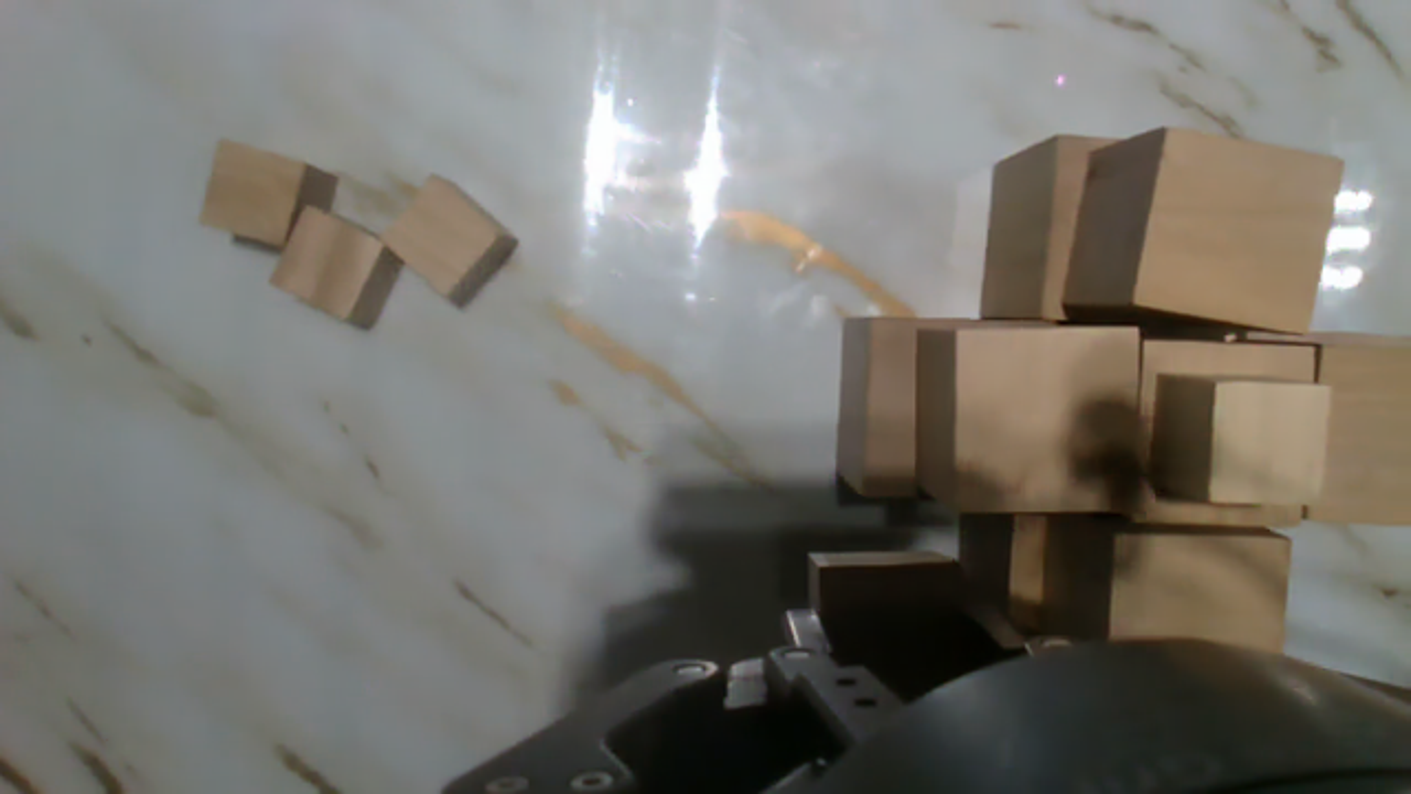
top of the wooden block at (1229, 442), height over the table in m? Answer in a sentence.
Its top is 0.137 meters up.
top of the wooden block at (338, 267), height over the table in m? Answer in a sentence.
Its top is 0.029 meters up.
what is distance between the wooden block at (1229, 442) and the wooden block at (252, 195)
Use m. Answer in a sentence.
That's roughly 0.304 meters.
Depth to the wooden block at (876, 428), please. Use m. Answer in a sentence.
The depth is 0.315 meters.
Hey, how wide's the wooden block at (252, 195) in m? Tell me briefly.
Looks like 0.033 meters.
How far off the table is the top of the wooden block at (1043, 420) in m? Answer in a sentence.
Its top is 0.110 meters up.
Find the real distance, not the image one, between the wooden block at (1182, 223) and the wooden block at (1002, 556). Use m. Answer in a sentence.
My estimate is 0.124 meters.
